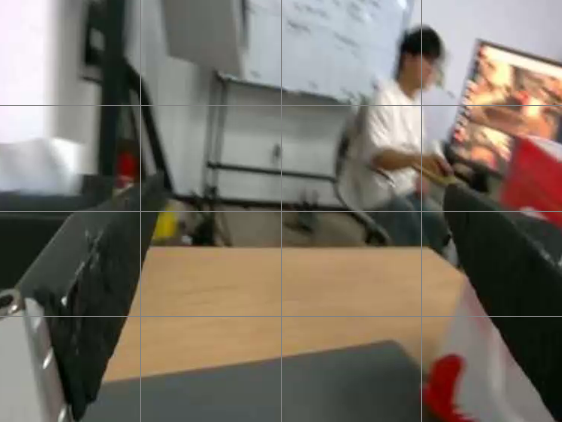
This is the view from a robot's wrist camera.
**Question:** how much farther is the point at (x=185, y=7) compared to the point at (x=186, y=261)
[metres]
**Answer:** 0.97 m

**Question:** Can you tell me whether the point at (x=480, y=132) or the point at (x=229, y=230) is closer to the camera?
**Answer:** the point at (x=480, y=132)

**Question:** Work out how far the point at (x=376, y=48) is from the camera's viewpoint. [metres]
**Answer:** 3.18 m

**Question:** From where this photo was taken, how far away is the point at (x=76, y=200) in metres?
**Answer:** 0.50 m

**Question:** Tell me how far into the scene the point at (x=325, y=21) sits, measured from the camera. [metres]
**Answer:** 2.89 m

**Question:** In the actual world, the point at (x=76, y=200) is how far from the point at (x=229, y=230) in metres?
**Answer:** 2.39 m

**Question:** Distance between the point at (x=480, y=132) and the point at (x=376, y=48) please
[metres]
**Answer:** 1.92 m

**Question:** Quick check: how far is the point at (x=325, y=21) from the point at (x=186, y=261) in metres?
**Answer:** 2.58 m

